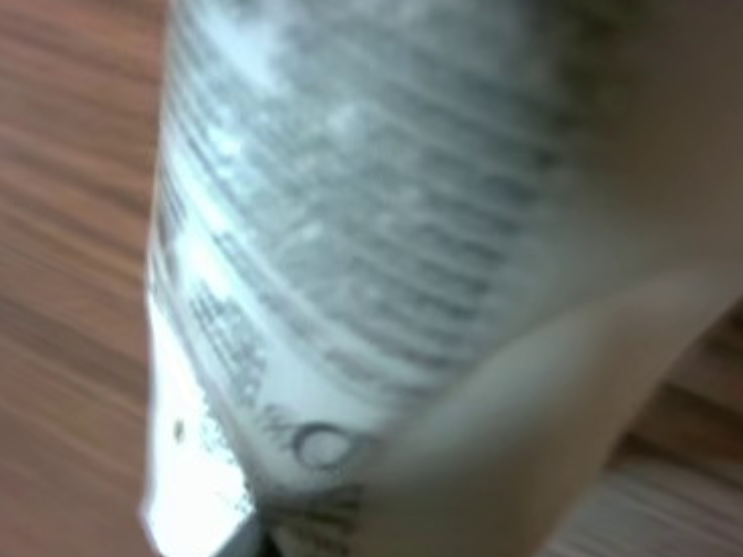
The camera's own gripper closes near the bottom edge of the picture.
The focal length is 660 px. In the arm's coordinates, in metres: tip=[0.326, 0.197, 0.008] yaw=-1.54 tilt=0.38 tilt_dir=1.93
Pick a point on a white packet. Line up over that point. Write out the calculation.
White packet: pixel (511, 148)
Going straight down, the gripper lands at: (362, 547)
Gap right in the image ≈ 0.014 m
Gap up in the image ≈ 0.059 m
Image right, in the arm's axes = (cos(yaw), sin(yaw)) = (cos(-1.54), sin(-1.54)) = (0.031, -1.000)
Image up, in the arm's axes = (-sin(yaw), cos(yaw)) = (1.000, 0.031)
Move = gap right × image right + gap up × image up = 0.014 × (0.031, -1.000) + 0.059 × (1.000, 0.031) = (0.059, -0.012) m
Target = tip + move = (0.326, 0.197) + (0.059, -0.012) = (0.385, 0.185) m
Length of the move = √(0.059² + (-0.012)²) = 0.060 m
Lined up already (within 0.02 m)? 0.060 ≥ 0.02, so no
